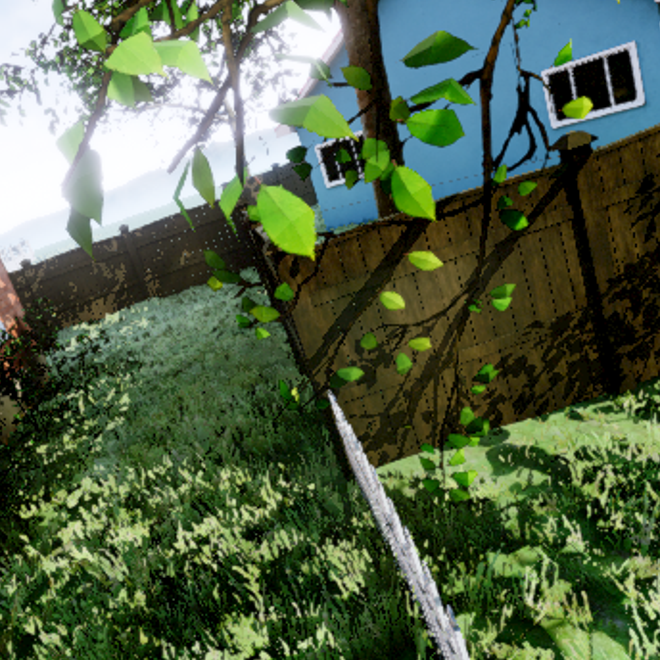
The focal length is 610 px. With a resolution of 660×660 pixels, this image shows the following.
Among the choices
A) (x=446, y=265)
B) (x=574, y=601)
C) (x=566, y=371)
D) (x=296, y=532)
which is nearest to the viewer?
(x=574, y=601)

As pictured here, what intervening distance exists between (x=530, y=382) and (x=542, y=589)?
242 cm

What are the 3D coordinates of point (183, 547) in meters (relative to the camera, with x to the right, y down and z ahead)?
(-1.39, 2.03, 5.65)

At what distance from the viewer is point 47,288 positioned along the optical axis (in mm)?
17525

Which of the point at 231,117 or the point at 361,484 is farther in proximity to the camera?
the point at 231,117

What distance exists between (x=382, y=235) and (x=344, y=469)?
2.31m

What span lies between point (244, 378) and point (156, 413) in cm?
143

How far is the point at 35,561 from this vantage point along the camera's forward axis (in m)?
6.34

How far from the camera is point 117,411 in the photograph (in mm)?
9752

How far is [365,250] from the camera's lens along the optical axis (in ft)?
18.9

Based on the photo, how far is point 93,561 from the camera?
5.70m

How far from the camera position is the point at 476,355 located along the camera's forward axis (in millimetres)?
6231

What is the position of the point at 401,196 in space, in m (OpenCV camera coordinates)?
(0.13, -0.25, 1.17)

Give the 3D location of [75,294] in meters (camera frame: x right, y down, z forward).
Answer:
(-7.74, -1.08, 17.73)

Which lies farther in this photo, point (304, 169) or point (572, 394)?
point (572, 394)

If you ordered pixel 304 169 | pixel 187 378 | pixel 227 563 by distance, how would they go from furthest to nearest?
pixel 187 378, pixel 227 563, pixel 304 169

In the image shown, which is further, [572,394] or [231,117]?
[231,117]

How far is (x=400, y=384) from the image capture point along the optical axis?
20.3ft

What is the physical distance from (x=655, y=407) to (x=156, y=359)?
29.1ft

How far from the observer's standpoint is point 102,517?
6627 mm

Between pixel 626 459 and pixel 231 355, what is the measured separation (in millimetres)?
6678

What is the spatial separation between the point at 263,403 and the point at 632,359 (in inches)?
171

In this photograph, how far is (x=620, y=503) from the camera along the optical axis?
4646 millimetres
